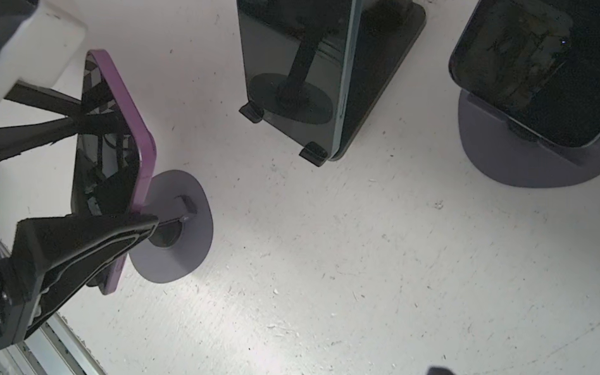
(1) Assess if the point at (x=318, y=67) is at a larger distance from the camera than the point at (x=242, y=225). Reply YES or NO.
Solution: NO
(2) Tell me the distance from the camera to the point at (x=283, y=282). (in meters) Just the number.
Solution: 0.304
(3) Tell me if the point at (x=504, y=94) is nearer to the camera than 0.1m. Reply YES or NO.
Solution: NO
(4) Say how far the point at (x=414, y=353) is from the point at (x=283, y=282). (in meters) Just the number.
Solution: 0.088
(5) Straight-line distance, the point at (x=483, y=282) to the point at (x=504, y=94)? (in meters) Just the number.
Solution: 0.108
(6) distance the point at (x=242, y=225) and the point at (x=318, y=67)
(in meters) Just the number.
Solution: 0.138
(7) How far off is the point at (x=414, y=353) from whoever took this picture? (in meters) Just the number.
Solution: 0.278
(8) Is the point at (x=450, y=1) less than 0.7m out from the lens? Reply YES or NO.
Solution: YES
